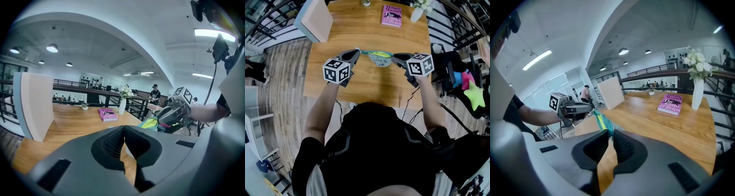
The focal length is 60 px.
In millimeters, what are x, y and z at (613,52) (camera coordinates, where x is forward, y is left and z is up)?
(3629, -72, 3253)

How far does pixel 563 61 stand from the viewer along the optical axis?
2.029 meters

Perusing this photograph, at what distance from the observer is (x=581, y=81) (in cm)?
400.4

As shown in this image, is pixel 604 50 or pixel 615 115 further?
pixel 604 50

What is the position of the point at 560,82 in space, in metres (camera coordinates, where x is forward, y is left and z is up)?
(2.160, 2.447, 0.749)

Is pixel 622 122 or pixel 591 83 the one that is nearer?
pixel 622 122

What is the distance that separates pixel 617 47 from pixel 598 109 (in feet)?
12.650

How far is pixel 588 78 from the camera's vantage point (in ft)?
9.340

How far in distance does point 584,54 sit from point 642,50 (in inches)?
169.09

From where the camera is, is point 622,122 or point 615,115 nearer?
point 622,122

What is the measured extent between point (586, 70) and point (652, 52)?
504.1 centimetres

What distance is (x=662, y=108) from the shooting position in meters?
0.339

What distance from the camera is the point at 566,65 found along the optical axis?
2.169m

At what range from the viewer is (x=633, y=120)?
39.3 centimetres

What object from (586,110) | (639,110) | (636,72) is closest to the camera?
(586,110)

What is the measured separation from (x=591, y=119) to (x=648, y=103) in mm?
635

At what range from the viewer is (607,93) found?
608 mm

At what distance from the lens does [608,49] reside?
3008 millimetres

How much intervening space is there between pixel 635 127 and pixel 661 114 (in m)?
0.202

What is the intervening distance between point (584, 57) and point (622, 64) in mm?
4112

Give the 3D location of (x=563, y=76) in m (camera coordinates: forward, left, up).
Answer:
(2.205, 2.329, 1.068)

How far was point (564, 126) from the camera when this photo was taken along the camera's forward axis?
0.209 meters

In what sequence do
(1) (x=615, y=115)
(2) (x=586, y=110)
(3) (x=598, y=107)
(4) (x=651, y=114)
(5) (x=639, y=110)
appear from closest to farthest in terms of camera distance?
(2) (x=586, y=110) → (4) (x=651, y=114) → (5) (x=639, y=110) → (1) (x=615, y=115) → (3) (x=598, y=107)
